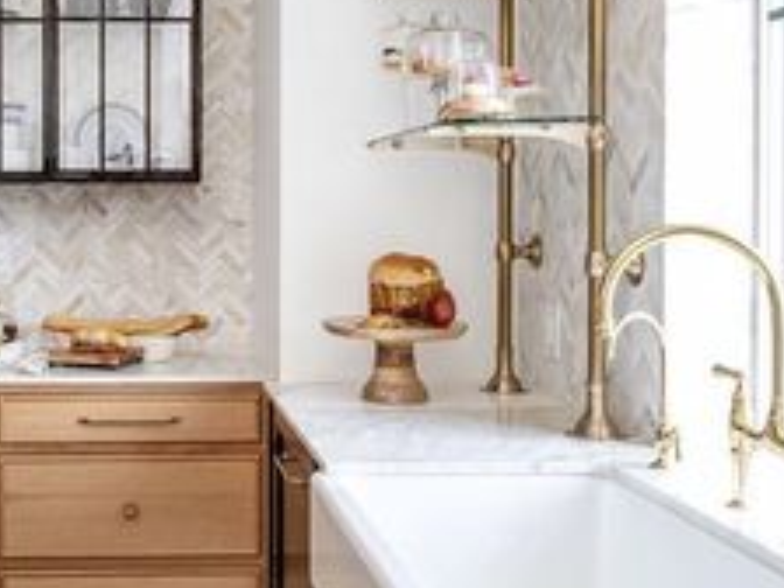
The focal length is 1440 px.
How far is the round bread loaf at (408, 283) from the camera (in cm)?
301.2
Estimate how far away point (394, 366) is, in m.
2.971
